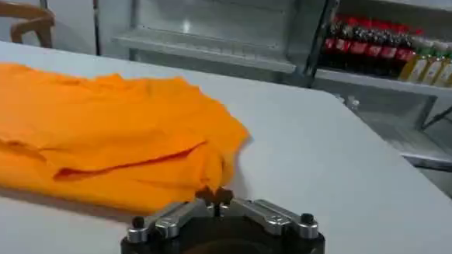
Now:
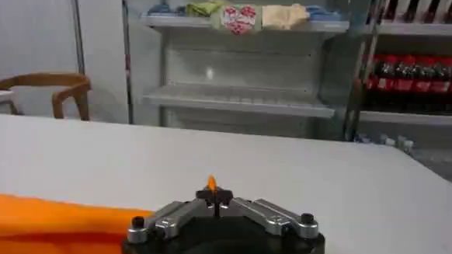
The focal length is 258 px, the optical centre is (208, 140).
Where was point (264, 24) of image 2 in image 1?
out of view
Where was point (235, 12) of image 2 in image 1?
out of view
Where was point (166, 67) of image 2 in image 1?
[138, 9]
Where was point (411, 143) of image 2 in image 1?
[357, 102]
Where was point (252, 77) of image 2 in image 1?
[225, 28]
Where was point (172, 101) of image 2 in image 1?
[142, 44]
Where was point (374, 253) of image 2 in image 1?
[285, 153]
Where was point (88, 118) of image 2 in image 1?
hidden
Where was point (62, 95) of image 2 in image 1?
[22, 27]
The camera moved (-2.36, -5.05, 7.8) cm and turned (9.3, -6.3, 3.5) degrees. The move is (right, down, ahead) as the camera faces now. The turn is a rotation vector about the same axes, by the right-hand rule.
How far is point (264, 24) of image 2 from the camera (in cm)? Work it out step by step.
Same point in image 1: out of view, so can't triangulate
Estimated depth ≈ 107.5 cm
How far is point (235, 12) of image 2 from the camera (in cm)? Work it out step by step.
Same point in image 1: out of view, so can't triangulate
Estimated depth ≈ 109.6 cm
